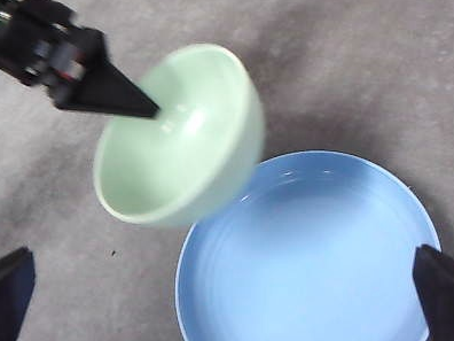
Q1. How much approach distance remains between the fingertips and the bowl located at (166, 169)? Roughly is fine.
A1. approx. 29 centimetres

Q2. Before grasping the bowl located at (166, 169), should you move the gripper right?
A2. no

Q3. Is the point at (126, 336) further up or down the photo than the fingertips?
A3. down

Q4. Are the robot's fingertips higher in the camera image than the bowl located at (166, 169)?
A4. no

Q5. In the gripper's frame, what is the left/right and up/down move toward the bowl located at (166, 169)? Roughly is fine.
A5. 5 centimetres to the left / 11 centimetres down

